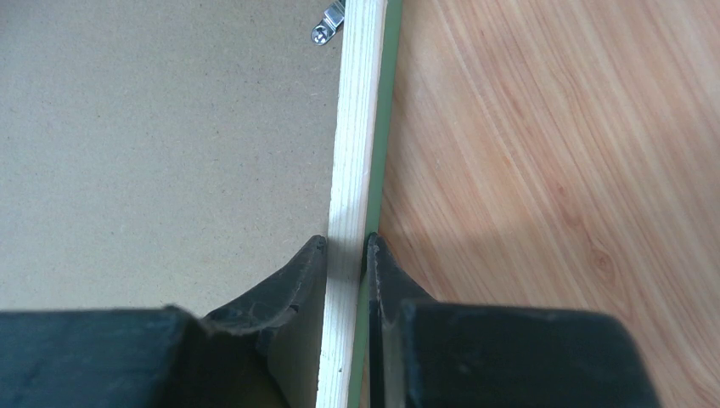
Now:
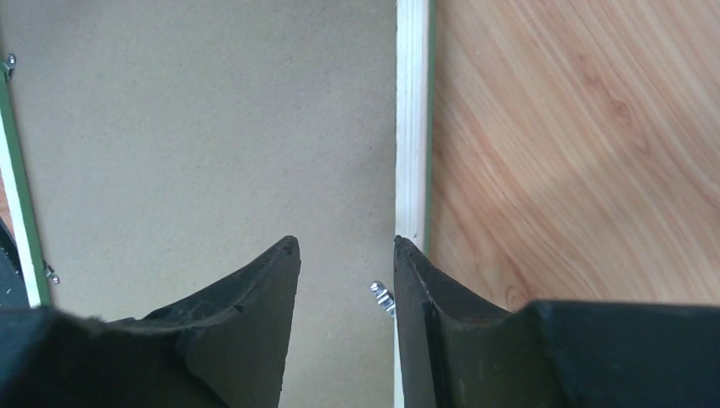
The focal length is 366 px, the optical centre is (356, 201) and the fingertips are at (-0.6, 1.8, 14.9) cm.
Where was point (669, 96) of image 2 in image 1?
[664, 258]
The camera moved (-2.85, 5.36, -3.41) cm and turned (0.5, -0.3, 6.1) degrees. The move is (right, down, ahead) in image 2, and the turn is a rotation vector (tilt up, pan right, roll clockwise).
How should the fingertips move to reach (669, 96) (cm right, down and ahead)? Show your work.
In image 1: (664, 258)
Lens distortion: small
With the camera's turn undone = (664, 258) rotated by (-0.5, 0.3, -6.1) degrees = (672, 228)
Parallax in y = 228 - 96 = 132 px
Pixels from centre = 228 - 201 = 27 px
Depth = (focal length * move down - pixels from centre * move ahead) / parallax = (366 * 5.36 - 27 * (-3.41)) / 132 = (1961.76 - (-92.07)) / 132 = 2053.83 / 132 = 15.6 cm
Right of the camera ≈ 13.6 cm
Down from the camera ≈ -4.5 cm
From the fingertips = (right, down, depth) - fingertips = (13.6, -4.5, 15.6) - (-0.6, 1.8, 14.9) = (14.2, -6.3, 0.7) cm
Would the fingertips close on that exact spot? no
